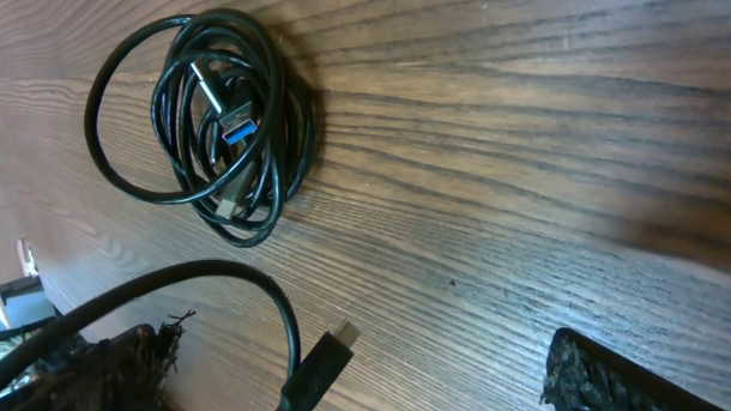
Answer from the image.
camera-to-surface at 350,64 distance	15 centimetres
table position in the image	556,170
